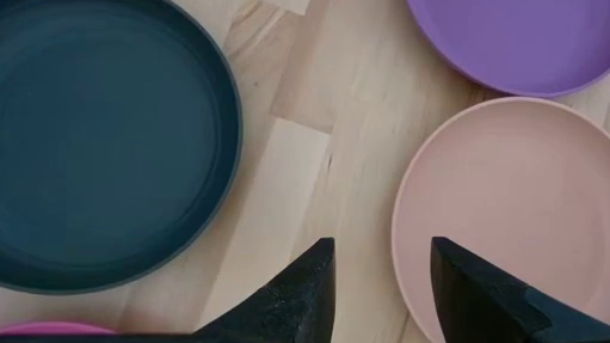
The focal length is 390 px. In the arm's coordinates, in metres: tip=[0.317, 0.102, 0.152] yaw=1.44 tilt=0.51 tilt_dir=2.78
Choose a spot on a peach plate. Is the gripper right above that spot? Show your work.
Peach plate: at (527, 218)
Spot straight below the gripper: (336, 244)
Error right in the image ≈ 0.144 m
Error up in the image ≈ 0.020 m
Image right, in the arm's axes = (cos(yaw), sin(yaw)) = (cos(1.44), sin(1.44)) = (0.130, 0.991)
Image up, in the arm's axes = (-sin(yaw), cos(yaw)) = (-0.991, 0.130)
Move = error right · image right + error up · image up = 0.144 · (0.130, 0.991) + 0.020 · (-0.991, 0.130) = (-0.001, 0.145) m
Target = tip + move = (0.317, 0.102) + (-0.001, 0.145) = (0.316, 0.247) m
Distance to move = √((-0.001)² + 0.145²) = 0.145 m
Lined up (within 0.02 m)? 0.145 ≥ 0.02, so no
